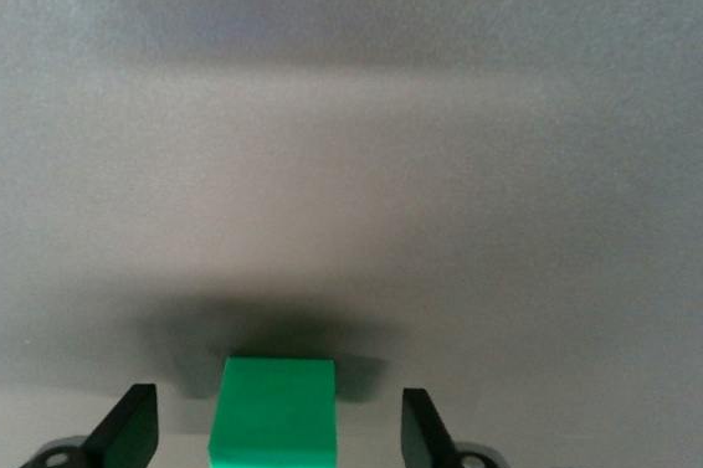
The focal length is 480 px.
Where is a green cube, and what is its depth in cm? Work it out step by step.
Location: (276, 454)
Edges: (210, 437), (336, 441)
Size in pixels = √((336 − 210)² + (441 − 437)²) = 126 px
True size ≈ 3.3 cm
Depth = focal length × true size / size in pixels = 480 × 3.3 / 126 = 12.6 cm
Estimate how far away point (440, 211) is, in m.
0.12
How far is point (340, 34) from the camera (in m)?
0.10
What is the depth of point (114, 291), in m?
0.14
